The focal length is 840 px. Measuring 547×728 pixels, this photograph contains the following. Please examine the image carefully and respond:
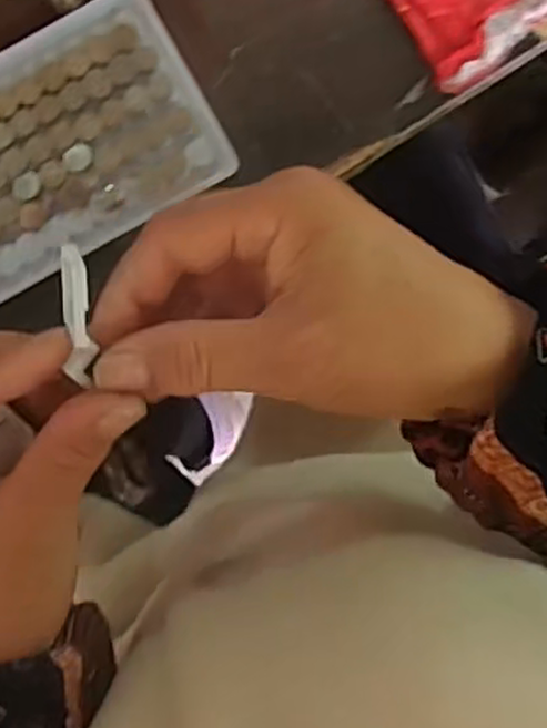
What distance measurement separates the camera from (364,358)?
0.790 ft

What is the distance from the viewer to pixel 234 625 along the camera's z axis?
0.294 metres

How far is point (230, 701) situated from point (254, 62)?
24.4 cm

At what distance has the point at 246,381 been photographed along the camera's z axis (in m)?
0.243

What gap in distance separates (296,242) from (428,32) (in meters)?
0.157

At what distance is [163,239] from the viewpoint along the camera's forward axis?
251 mm

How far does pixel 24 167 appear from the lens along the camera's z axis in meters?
0.333

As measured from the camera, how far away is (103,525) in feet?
1.565

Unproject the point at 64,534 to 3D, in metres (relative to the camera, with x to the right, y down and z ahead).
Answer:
(-0.065, 0.052, 0.266)

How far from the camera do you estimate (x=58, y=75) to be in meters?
0.332

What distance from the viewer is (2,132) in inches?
13.05

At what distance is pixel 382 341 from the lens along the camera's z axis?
0.241 metres

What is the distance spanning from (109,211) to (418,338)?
15.6cm

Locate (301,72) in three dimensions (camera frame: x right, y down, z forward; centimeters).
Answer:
(1.2, -12.6, 35.4)

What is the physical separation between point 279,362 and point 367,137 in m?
0.151

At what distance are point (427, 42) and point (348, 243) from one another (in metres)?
0.150

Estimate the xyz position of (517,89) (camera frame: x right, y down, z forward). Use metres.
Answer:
(0.292, -0.334, 1.020)
